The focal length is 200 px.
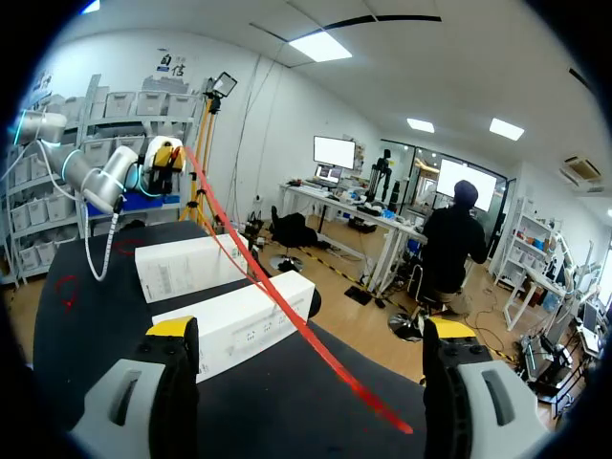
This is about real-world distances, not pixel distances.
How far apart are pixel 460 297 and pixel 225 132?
3013mm

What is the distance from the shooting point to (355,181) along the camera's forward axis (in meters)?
4.688

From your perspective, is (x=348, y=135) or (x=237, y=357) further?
(x=348, y=135)

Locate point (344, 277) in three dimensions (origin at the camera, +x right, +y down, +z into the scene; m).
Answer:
(0.362, 0.470, 2.118)

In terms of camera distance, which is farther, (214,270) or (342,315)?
(342,315)

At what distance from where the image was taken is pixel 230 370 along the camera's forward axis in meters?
0.255

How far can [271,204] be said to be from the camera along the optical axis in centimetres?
324.6

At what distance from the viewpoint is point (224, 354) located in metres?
0.239

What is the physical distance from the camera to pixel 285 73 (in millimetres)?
2414

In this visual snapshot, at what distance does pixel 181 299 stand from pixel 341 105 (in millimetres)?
4491

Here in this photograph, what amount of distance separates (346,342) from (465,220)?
3.892ft

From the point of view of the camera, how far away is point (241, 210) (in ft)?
9.351

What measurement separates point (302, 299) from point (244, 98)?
2809mm

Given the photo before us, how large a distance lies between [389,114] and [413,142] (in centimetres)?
167.0

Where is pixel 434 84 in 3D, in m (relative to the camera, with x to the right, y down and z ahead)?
(1.699, -2.055, 1.799)

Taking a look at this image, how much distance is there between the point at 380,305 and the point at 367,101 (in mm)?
3805

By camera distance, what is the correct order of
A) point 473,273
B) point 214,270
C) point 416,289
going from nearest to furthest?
point 214,270
point 416,289
point 473,273

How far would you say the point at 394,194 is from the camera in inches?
181.27

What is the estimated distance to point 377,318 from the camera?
1.557 m

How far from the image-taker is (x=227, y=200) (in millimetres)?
2592

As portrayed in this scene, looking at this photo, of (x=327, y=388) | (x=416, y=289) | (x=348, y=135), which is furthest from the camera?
(x=348, y=135)

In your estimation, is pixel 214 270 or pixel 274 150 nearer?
pixel 214 270

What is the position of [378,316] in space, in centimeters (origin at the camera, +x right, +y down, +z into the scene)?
(58.1, 71.8, 157.6)
